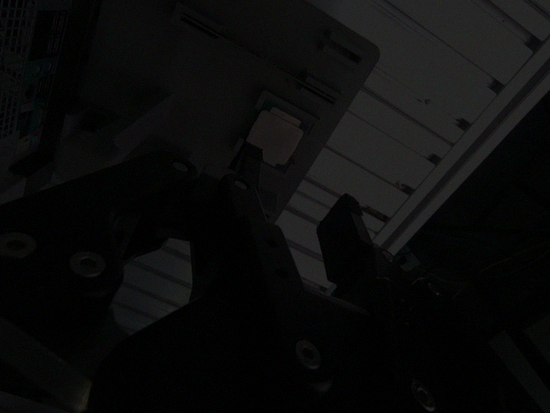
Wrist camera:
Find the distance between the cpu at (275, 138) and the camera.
approximately 12.0 inches
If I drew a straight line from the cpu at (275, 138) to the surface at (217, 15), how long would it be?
approximately 4.3 inches
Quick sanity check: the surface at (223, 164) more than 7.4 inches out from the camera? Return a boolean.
true
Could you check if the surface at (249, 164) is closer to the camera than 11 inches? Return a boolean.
true
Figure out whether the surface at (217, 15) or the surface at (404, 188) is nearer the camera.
the surface at (217, 15)
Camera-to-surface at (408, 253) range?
approximately 54.2 inches
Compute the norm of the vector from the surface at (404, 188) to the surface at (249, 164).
approximately 10.3 inches
